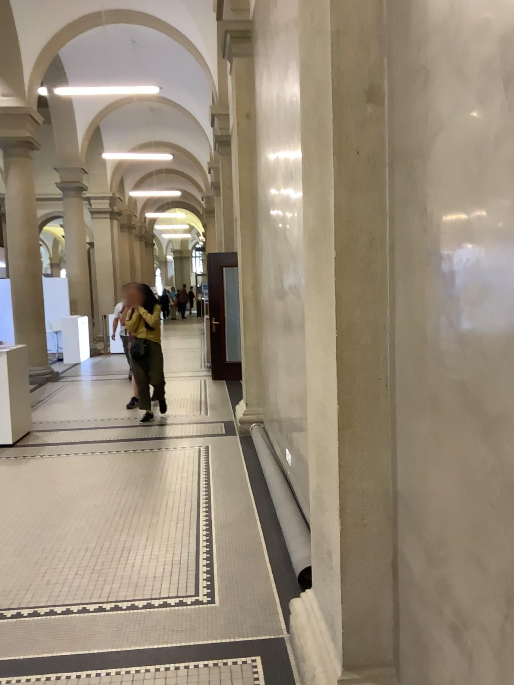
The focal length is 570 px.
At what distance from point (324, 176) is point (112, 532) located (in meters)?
2.75

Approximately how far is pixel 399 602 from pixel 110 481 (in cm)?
323

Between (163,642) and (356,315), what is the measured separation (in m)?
1.75

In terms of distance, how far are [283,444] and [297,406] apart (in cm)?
79

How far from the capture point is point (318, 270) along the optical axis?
2.07 m

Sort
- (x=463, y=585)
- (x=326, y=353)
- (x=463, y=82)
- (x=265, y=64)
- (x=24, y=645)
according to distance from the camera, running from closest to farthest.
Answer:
1. (x=463, y=82)
2. (x=463, y=585)
3. (x=326, y=353)
4. (x=24, y=645)
5. (x=265, y=64)

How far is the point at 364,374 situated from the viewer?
1858mm

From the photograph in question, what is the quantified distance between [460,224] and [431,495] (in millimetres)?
721

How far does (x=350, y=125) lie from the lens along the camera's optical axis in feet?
5.87

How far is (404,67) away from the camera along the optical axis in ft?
5.26

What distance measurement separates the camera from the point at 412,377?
1.66 metres

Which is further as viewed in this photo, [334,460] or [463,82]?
[334,460]

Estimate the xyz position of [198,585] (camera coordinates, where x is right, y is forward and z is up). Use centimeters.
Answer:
(-32, 300, -129)

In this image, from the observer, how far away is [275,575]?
309 cm

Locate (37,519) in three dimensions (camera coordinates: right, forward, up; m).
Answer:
(-1.51, 3.90, -1.22)

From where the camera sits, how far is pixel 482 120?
3.86ft

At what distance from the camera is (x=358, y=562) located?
1.91 meters

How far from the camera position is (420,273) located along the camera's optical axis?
1562 mm

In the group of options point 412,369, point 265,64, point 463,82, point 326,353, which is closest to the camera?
point 463,82

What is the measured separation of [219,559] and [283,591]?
0.51 m

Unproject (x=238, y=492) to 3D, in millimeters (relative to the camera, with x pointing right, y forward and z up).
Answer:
(-151, 4355, -1161)

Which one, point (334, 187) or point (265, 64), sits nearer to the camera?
point (334, 187)

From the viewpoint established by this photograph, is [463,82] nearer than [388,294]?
Yes
